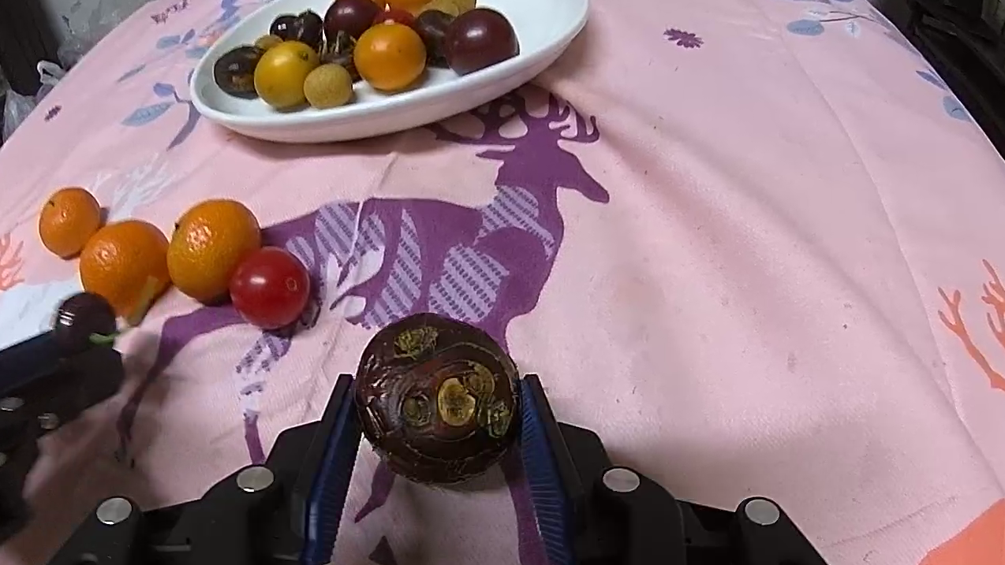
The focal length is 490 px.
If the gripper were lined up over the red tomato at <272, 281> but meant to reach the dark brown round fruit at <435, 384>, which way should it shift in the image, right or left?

right

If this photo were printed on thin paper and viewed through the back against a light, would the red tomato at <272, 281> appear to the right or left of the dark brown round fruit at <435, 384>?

right

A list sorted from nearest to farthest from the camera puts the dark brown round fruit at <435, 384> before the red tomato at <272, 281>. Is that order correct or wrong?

correct

